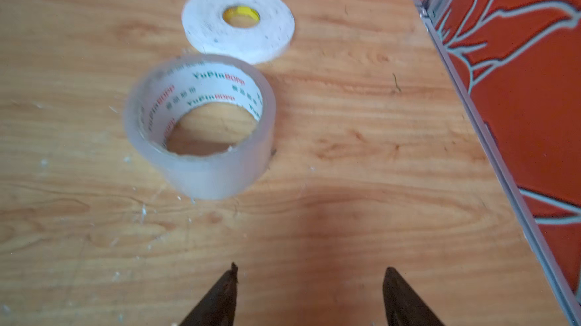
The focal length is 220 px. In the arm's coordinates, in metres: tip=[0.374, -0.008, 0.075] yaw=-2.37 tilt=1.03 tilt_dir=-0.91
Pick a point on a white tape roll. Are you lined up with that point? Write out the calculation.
White tape roll: at (237, 23)
Where the gripper would land if lowered vertically: (295, 288)
Error right in the picture: about -0.080 m
Error up in the picture: about 0.253 m
Picture right, in the arm's axes = (cos(yaw), sin(yaw)) = (cos(-2.37), sin(-2.37)) = (-0.717, -0.697)
Picture up, in the arm's axes = (-sin(yaw), cos(yaw)) = (0.697, -0.717)
Move = error right * picture right + error up * picture up = -0.080 * (-0.717, -0.697) + 0.253 * (0.697, -0.717) = (0.234, -0.126) m
New position = tip + move = (0.374, -0.008) + (0.234, -0.126) = (0.608, -0.134) m
Length of the move = sqrt(0.234^2 + (-0.126)^2) = 0.266 m
Lined up (within 0.02 m)? 0.266 >= 0.02, so no
